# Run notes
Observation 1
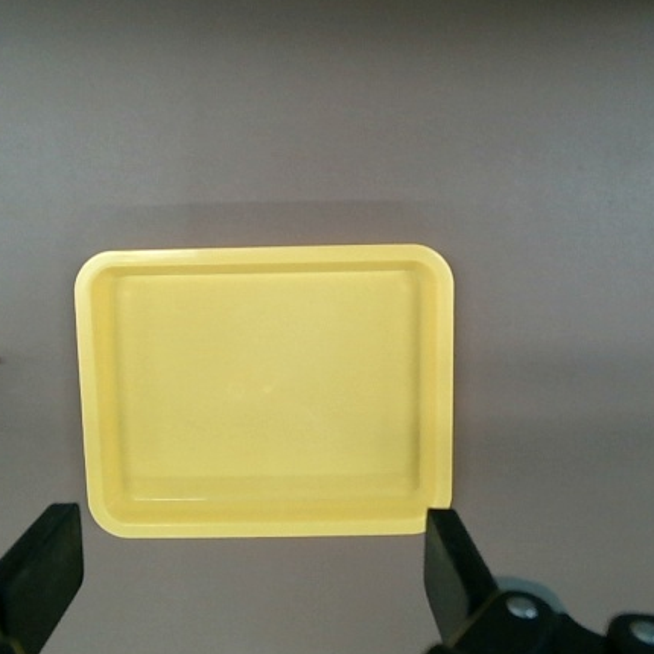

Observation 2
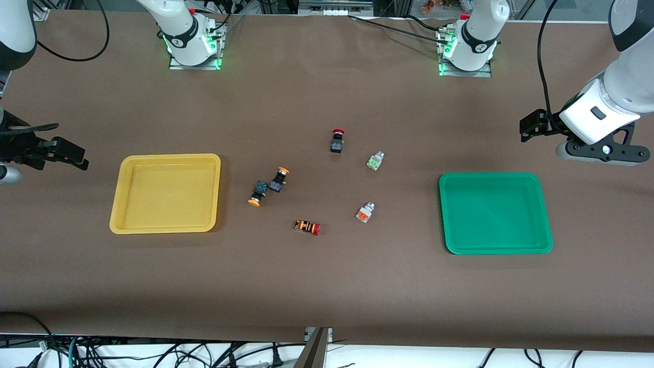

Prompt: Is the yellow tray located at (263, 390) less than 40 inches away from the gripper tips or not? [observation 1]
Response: yes

